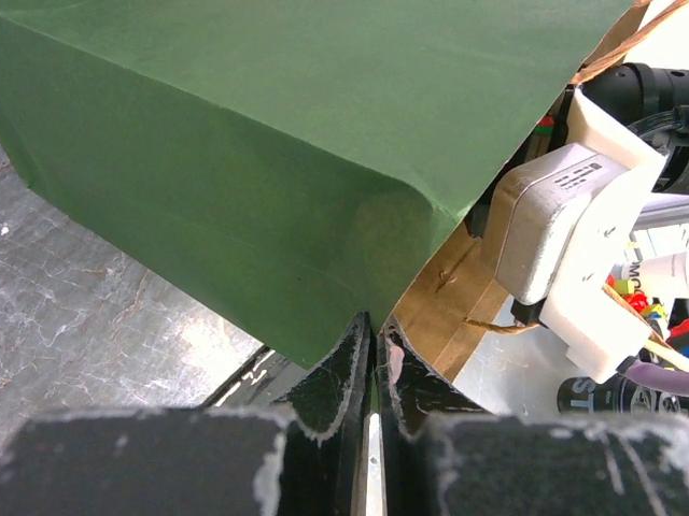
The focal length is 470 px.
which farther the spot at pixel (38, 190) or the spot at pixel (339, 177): spot at pixel (38, 190)
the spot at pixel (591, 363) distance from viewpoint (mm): 151
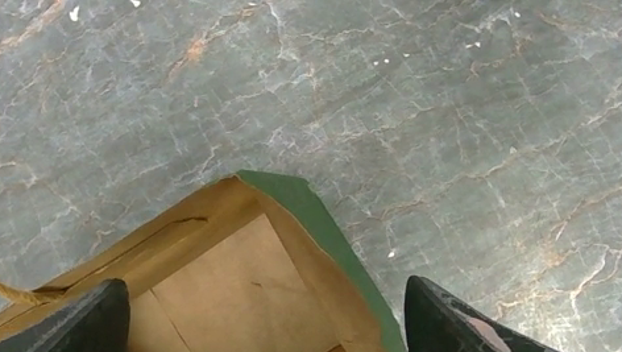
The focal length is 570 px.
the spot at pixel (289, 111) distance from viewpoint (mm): 405
